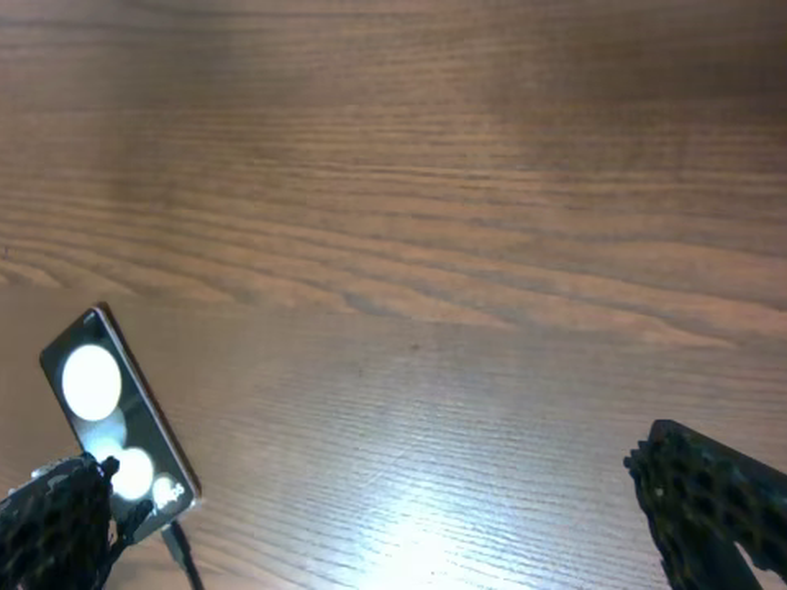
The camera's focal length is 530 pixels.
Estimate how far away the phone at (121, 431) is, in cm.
39.5
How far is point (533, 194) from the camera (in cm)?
30.0
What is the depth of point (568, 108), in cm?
29.7
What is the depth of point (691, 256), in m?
0.271
